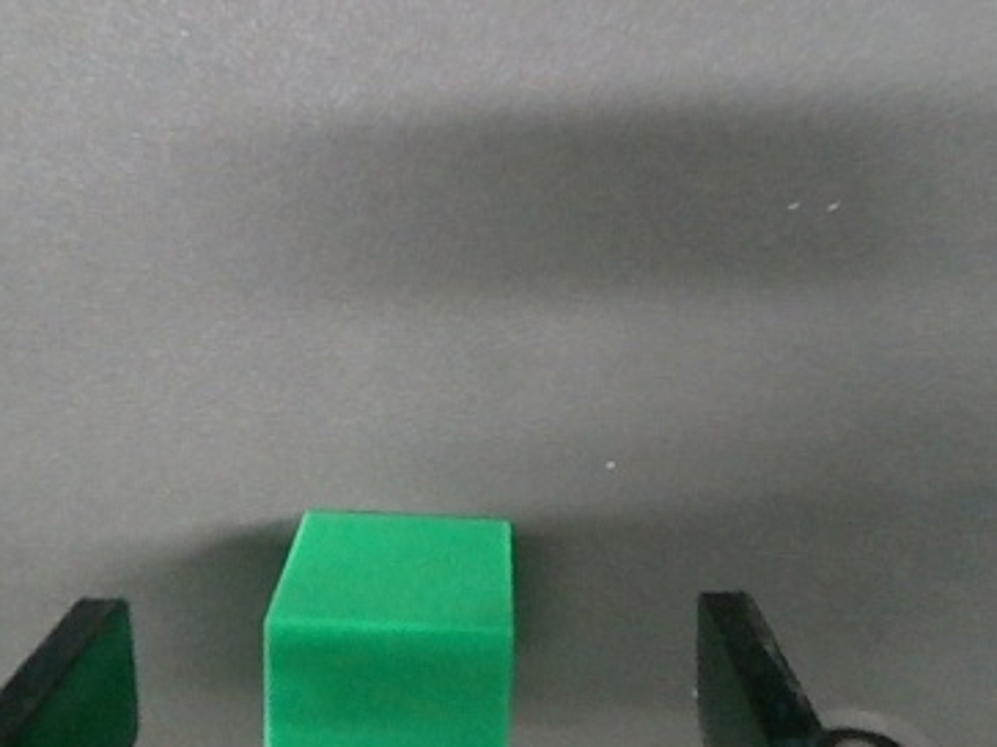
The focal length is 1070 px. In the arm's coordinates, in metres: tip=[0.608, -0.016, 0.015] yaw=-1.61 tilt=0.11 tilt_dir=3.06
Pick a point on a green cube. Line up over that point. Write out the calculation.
Green cube: at (388, 676)
Going straight down, the gripper lands at: (419, 675)
Gap right in the picture ≈ -0.003 m
Gap up in the picture ≈ 0.006 m
Picture right, in the arm's axes = (cos(yaw), sin(yaw)) = (cos(-1.61), sin(-1.61)) = (-0.039, -0.999)
Picture up, in the arm's axes = (-sin(yaw), cos(yaw)) = (0.999, -0.039)
Move = gap right × picture right + gap up × picture up = -0.003 × (-0.039, -0.999) + 0.006 × (0.999, -0.039) = (0.006, 0.003) m
New position = tip + move = (0.608, -0.016) + (0.006, 0.003) = (0.614, -0.013) m
Length of the move = √(0.006² + 0.003²) = 0.007 m
Lined up before the move (within 0.02 m)? 0.007 < 0.02, so yes
